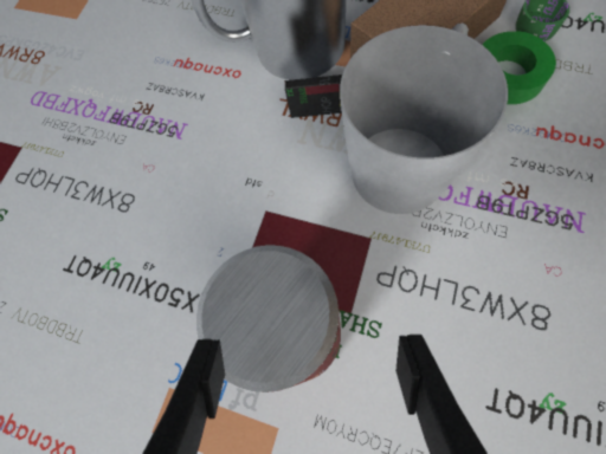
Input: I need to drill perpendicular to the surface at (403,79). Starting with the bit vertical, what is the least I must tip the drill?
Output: roughly 85 deg
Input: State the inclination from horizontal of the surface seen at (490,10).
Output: roughly 90 deg
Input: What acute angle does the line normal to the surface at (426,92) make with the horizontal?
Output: roughly 5 deg
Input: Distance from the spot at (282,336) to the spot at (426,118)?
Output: roughly 226 millimetres
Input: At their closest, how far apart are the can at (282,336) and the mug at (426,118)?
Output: roughly 77 millimetres
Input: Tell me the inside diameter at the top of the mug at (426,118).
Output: roughly 94 millimetres
